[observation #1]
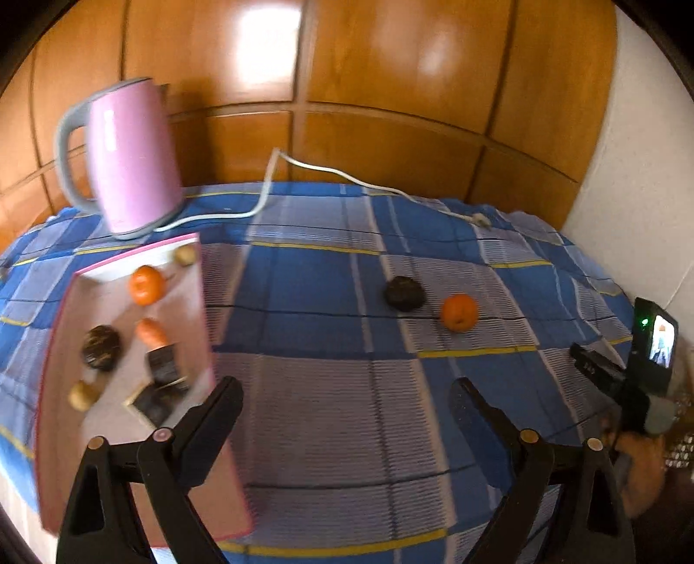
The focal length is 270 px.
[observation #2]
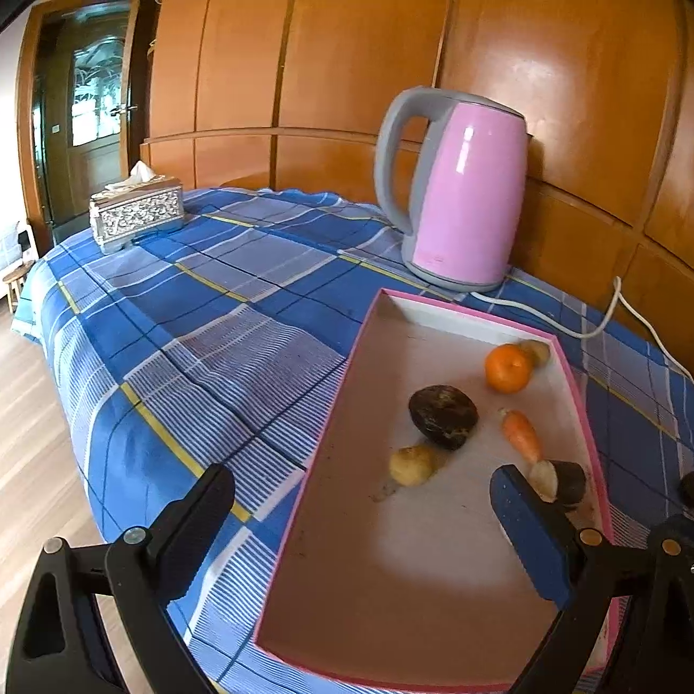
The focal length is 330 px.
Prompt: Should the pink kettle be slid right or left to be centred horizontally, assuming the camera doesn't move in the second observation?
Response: Left

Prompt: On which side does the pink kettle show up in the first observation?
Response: Left

